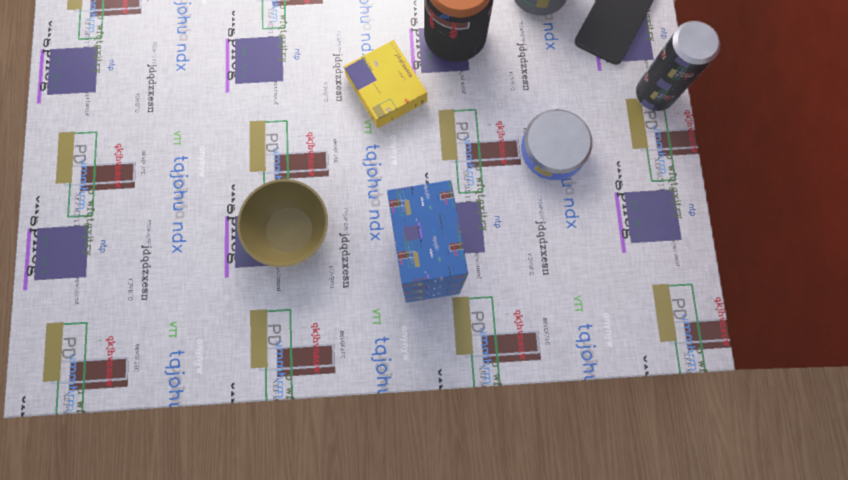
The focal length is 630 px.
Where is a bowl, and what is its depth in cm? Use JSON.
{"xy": [282, 223], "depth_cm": 78.7}
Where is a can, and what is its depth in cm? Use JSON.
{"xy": [678, 65], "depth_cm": 71.2}
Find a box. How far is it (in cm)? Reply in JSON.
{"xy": [385, 83], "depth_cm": 80.1}
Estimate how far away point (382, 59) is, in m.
0.81
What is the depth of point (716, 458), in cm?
152.1
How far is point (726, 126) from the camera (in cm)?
132.3
